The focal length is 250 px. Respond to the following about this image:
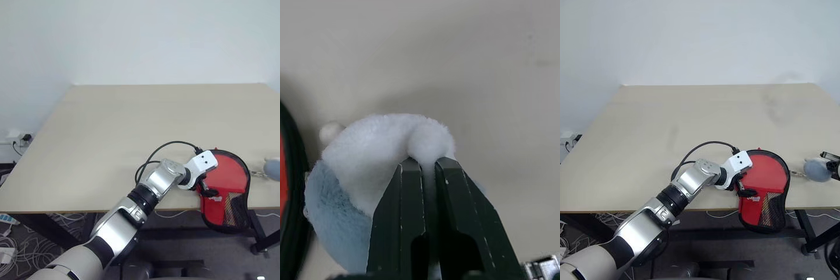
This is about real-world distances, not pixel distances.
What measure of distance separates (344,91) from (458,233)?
15.9 centimetres

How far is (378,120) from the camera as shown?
105 millimetres

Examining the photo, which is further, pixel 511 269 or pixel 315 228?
pixel 315 228

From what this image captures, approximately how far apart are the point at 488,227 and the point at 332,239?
0.219 ft

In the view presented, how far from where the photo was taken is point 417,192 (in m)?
0.071

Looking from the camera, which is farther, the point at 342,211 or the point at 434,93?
the point at 434,93

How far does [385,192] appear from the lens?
7.2cm

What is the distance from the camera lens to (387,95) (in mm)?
186

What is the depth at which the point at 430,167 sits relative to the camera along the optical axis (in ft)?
0.295

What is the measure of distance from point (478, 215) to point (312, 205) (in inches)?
2.92

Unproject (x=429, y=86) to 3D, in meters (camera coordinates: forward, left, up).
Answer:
(0.184, -0.007, 0.039)

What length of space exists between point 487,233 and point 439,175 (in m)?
0.025

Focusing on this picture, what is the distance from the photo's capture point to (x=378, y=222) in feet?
0.207

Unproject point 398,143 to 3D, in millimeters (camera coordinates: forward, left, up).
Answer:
(100, 9, -2)

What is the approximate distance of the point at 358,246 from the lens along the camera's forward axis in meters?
0.095

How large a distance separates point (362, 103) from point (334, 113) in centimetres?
2.4

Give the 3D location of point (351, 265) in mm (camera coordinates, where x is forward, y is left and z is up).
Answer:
(95, 27, -49)

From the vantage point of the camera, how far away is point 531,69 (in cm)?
18.3

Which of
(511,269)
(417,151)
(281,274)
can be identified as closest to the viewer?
(511,269)

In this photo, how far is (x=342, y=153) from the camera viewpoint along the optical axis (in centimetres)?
10.4

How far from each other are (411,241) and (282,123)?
0.153 metres

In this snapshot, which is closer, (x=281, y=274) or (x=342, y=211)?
(x=342, y=211)

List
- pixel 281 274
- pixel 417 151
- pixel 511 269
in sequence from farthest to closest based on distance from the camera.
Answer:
pixel 281 274 → pixel 417 151 → pixel 511 269
